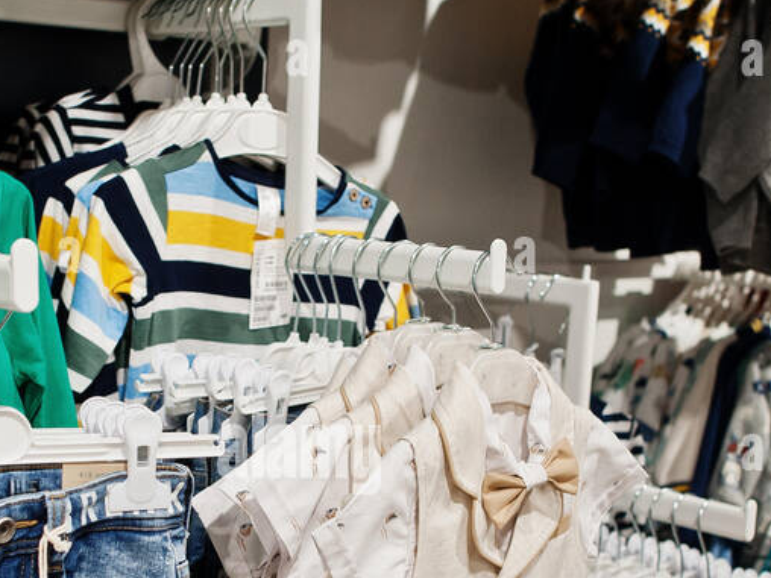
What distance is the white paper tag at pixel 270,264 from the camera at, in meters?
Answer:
About 1.371 meters
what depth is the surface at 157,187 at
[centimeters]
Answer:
About 132.9 centimeters
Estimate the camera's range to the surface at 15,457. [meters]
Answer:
About 1.032 meters
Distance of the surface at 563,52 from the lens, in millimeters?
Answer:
About 1777 millimeters
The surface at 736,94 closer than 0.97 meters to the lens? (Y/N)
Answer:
N
